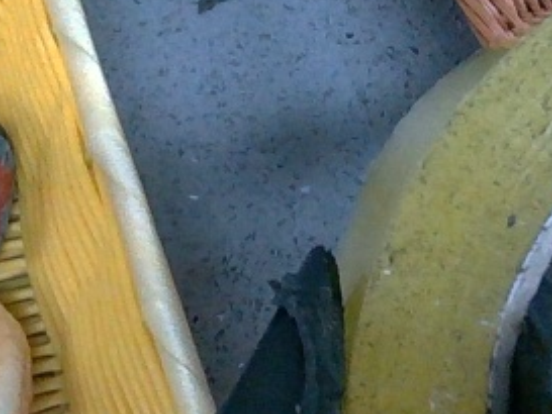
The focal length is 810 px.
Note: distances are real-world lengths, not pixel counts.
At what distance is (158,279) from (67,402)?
6.9 cm

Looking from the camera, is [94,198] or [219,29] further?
[219,29]

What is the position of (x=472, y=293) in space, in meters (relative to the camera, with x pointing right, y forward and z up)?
(0.020, 0.081, -0.009)

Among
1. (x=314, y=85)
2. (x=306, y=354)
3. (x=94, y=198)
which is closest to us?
(x=306, y=354)

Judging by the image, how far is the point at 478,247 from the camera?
0.081m

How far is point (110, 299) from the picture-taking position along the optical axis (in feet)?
0.681

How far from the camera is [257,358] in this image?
79 millimetres

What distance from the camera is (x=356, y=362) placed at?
8.3 centimetres

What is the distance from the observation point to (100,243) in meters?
0.209

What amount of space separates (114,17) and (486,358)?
0.237 m

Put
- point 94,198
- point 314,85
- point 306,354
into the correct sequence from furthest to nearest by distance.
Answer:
point 314,85 > point 94,198 > point 306,354

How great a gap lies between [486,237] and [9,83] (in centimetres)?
20.1

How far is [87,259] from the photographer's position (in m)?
0.217

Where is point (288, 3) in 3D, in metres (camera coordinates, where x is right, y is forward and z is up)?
(0.005, 0.296, 0.076)

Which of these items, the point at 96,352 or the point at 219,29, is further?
the point at 219,29

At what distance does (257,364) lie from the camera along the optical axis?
0.079 metres

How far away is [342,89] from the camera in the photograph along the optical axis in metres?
0.287

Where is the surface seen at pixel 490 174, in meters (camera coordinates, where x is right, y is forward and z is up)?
(0.022, 0.080, 0.003)

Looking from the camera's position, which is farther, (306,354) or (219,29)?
(219,29)

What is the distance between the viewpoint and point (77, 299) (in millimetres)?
229

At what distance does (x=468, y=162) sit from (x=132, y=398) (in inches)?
5.67

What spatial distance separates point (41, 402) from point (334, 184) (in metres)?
0.113
